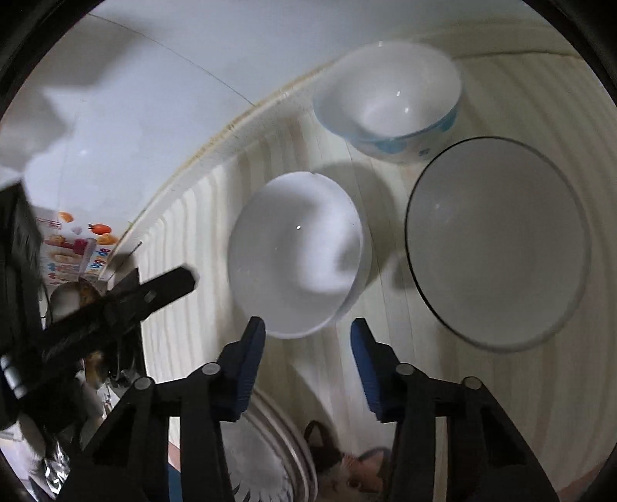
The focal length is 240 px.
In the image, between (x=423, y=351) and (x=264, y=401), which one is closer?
(x=423, y=351)

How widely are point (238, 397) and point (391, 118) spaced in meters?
0.249

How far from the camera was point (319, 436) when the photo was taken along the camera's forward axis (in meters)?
0.185

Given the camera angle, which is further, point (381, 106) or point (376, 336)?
point (381, 106)

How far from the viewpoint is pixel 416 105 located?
182 millimetres

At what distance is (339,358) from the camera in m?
0.190

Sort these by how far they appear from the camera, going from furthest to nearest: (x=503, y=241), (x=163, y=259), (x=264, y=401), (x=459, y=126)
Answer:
(x=163, y=259)
(x=264, y=401)
(x=459, y=126)
(x=503, y=241)

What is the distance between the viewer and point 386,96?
20.0cm

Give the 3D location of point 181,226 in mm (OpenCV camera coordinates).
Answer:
(-217, -61, 362)

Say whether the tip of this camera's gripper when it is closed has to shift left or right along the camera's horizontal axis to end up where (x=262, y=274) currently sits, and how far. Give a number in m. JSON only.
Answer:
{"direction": "left", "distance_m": 0.045}

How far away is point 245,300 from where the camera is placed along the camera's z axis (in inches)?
8.20

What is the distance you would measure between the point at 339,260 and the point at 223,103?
9.10 inches

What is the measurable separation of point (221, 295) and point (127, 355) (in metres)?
0.433

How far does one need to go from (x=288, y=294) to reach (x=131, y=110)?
28.9cm

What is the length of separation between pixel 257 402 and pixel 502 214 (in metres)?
0.267

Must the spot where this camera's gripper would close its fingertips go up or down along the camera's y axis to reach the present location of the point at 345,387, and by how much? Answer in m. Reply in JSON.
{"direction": "down", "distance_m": 0.070}

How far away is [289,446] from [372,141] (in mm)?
260

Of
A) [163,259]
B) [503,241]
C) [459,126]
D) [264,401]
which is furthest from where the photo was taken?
[163,259]

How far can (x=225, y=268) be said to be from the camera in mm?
281

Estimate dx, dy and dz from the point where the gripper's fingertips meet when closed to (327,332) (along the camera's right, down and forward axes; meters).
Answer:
(0.015, 0.024, 0.070)

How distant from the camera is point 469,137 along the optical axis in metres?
0.153

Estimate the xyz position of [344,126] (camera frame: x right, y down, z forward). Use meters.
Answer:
(0.036, -0.134, 0.206)

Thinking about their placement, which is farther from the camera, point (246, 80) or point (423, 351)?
point (246, 80)

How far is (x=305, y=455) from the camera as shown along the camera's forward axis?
0.173 metres

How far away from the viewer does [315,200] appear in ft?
0.703

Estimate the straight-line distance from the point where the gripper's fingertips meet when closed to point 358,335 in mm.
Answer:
37

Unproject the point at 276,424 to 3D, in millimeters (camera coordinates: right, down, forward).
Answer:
(-29, 147, 179)
